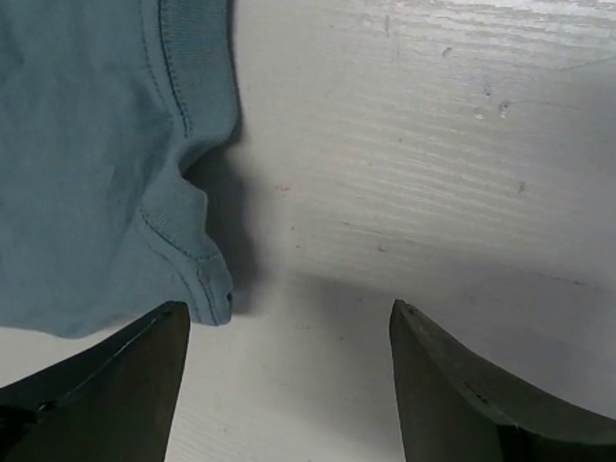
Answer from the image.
Input: does the blue cloth at <48, 72> fall within 10 cm of gripper tips
Output: No.
